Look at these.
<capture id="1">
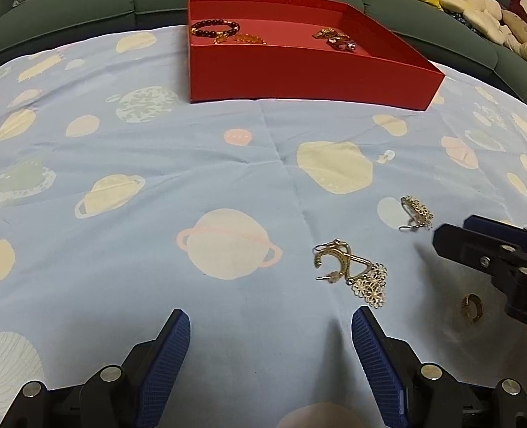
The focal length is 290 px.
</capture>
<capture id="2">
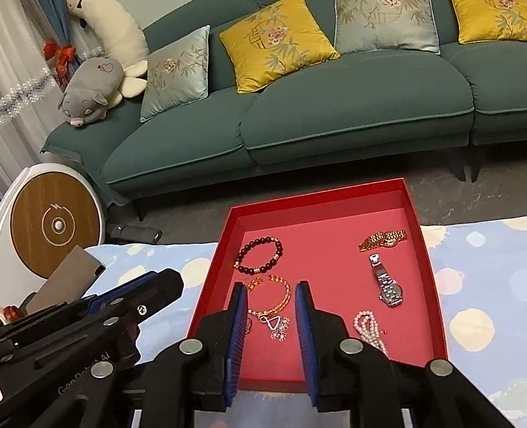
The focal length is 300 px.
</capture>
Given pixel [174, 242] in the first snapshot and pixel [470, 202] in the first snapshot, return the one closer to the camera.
pixel [174, 242] in the first snapshot
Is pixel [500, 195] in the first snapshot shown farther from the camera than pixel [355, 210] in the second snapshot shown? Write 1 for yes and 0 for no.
0
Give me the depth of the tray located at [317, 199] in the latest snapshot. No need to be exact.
about 38cm
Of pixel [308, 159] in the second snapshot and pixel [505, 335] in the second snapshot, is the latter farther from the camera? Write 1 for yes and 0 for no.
0
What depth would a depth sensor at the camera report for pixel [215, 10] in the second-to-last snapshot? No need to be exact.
about 34cm
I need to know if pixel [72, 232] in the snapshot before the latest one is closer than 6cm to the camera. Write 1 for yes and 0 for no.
0
